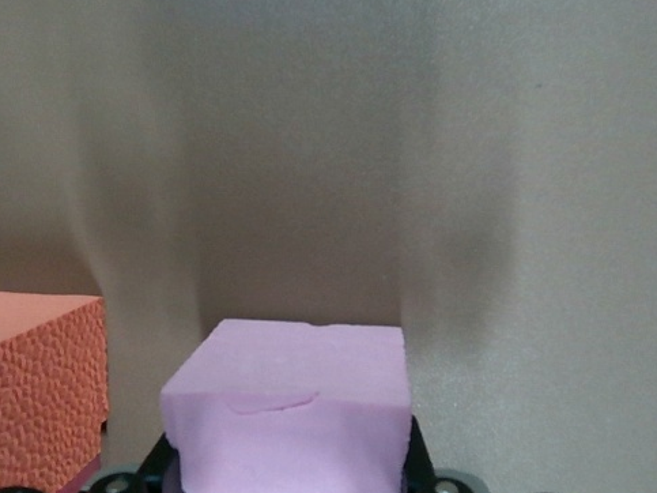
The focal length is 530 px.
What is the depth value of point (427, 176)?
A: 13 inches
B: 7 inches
B
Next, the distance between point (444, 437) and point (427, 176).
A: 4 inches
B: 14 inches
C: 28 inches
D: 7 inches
A
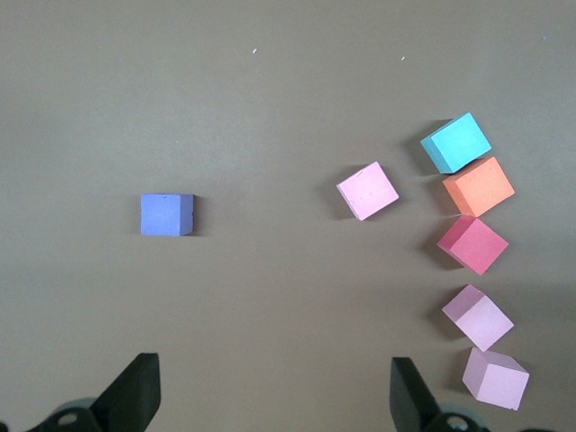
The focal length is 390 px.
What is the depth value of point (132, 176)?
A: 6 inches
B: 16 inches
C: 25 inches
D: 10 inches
C
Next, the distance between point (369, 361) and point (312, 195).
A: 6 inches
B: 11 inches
B
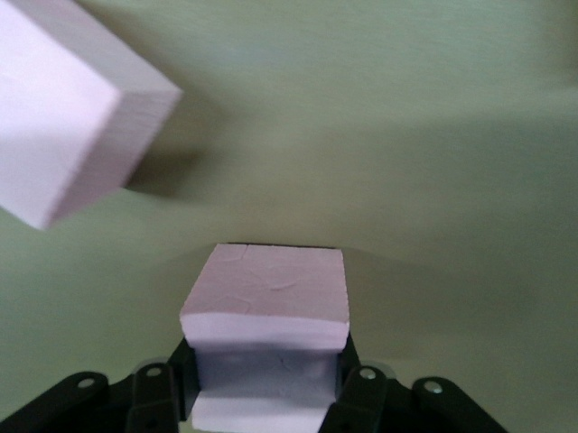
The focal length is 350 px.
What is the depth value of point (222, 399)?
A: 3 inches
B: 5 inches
B
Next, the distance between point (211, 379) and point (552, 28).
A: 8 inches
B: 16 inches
A
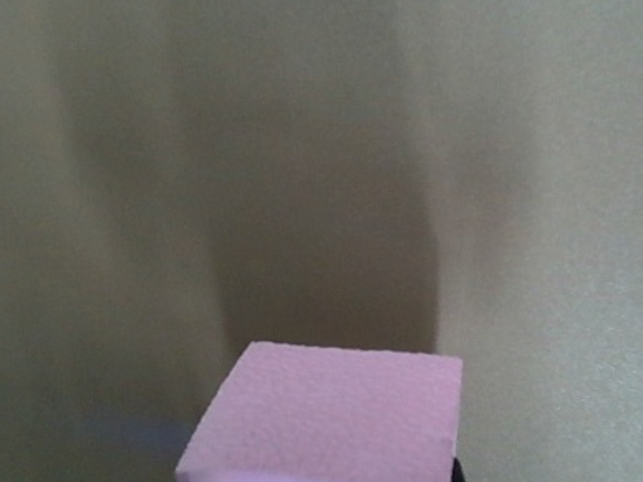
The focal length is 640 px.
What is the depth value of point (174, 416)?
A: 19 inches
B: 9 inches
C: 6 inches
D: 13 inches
B
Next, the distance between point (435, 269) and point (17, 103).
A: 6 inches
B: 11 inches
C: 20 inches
A
